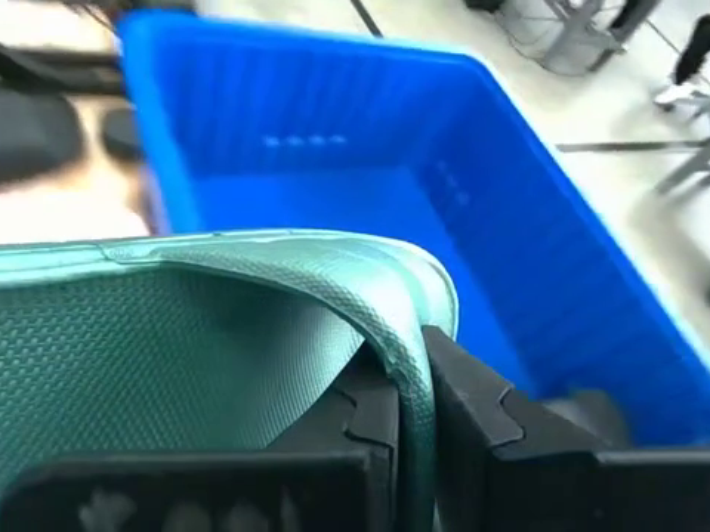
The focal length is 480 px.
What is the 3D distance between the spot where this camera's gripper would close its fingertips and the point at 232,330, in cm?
4.8

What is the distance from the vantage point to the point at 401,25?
109.16 inches

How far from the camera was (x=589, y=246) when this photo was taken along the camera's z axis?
1.672ft

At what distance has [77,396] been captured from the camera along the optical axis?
0.110m

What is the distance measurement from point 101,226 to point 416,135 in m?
0.422

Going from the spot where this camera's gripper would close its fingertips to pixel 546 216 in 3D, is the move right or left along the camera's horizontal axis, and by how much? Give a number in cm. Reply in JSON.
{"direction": "right", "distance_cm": 20.9}

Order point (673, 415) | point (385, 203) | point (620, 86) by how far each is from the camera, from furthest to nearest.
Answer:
point (620, 86), point (385, 203), point (673, 415)

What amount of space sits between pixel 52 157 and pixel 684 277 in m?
2.716

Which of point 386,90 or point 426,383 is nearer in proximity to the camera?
point 426,383

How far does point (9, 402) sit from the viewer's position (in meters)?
0.104

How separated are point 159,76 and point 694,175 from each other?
3387 millimetres

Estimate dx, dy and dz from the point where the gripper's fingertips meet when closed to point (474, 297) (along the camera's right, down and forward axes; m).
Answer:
(0.145, 0.025, 0.532)

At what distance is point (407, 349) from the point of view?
0.081 metres

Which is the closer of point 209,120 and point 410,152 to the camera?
point 209,120

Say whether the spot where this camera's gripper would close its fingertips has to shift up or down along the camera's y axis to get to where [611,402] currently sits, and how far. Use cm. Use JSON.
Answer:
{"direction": "down", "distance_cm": 12.2}

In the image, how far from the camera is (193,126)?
0.522 metres

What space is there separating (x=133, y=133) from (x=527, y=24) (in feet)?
11.309

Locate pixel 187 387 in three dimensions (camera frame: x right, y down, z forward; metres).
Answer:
(-0.042, 0.030, 0.122)

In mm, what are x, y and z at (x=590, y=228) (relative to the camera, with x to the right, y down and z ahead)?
(255, -41, 508)

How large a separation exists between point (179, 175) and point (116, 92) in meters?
0.355

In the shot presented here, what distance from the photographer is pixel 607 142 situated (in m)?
2.870

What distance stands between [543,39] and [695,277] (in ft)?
6.190

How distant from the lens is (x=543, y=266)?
56.3cm

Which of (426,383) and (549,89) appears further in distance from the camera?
(549,89)

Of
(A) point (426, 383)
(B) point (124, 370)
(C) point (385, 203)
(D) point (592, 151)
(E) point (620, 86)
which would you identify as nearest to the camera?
(A) point (426, 383)

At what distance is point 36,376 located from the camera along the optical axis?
105mm

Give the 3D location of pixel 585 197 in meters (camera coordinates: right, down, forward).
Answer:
(0.251, -0.075, 0.514)
